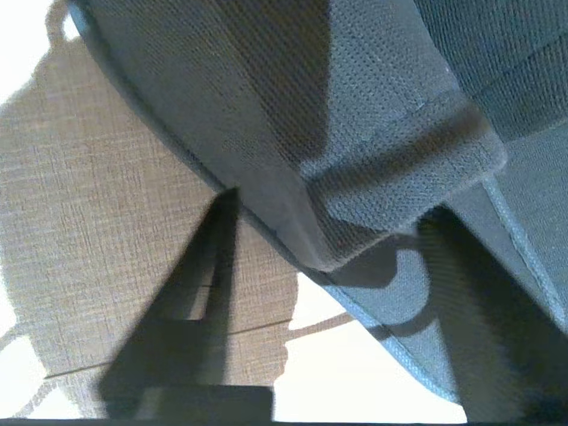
Work out how far pixel (32, 265) is from pixel (8, 74). Report lengths in cm. Answer in a sentence.
The distance is about 6.8 cm.
Give the depth of pixel (8, 74) relative to the camera. Report lengths in cm. Tell me briefly.
Somewhere near 13.5 cm.
is the camera less than 30 cm away from pixel (159, 175)
Write 1 for yes and 0 for no.
1
What's the depth to pixel (191, 210) in cm? Answer in a sentence.
The depth is 16.0 cm.
Depth reading at pixel (38, 322) in cm? Tell me briefly.
Somewhere near 15.3 cm.
Tell me the distance from the camera to pixel (32, 265). Report lengths in cm. Answer in a sentence.
That's 14.8 cm.
Tell me how far into the scene pixel (89, 364) sits, measured from the camera. Report lengths in cm. Answer in a sentence.
The depth is 16.1 cm.
